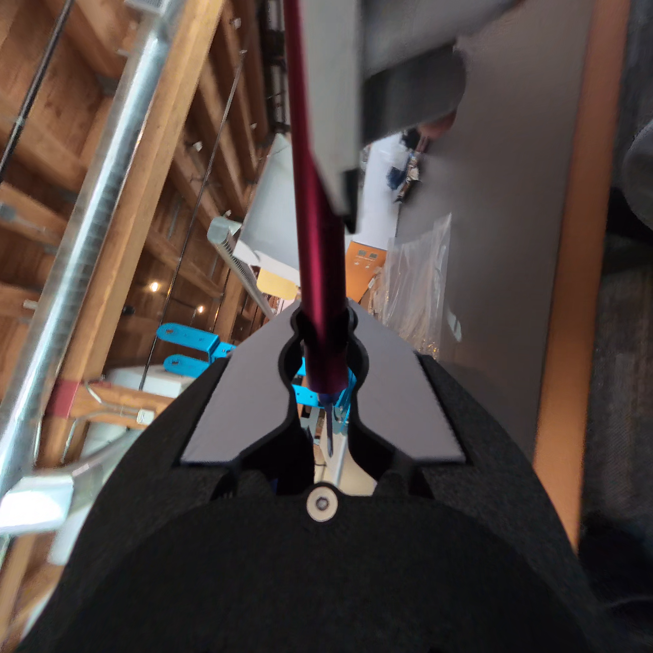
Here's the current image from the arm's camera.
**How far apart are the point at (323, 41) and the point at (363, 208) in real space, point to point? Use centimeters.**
About 52.0 cm

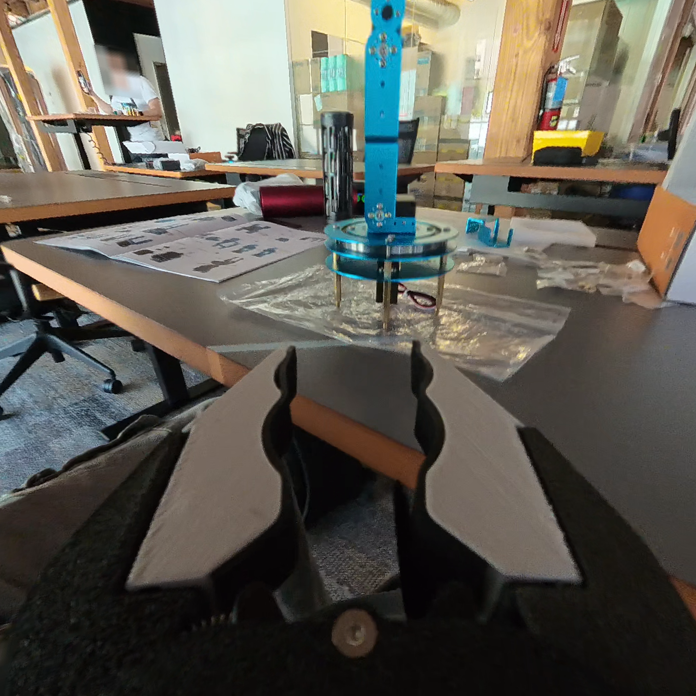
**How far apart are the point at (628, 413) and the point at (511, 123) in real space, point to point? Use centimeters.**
About 283.2 cm

